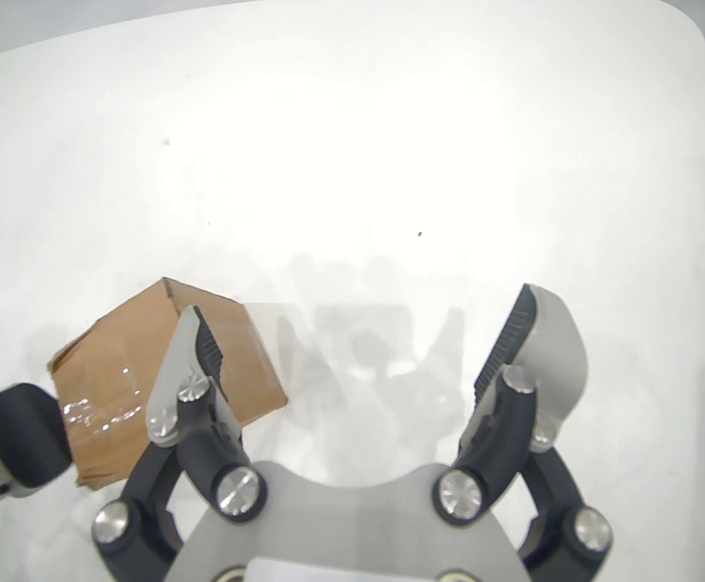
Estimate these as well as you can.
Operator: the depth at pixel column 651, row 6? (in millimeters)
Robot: 229
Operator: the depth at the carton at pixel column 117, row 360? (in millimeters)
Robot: 127
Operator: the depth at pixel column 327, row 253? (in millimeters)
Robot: 225
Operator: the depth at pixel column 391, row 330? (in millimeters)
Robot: 206
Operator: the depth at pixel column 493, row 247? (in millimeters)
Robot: 209
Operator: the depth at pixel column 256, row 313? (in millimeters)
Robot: 223
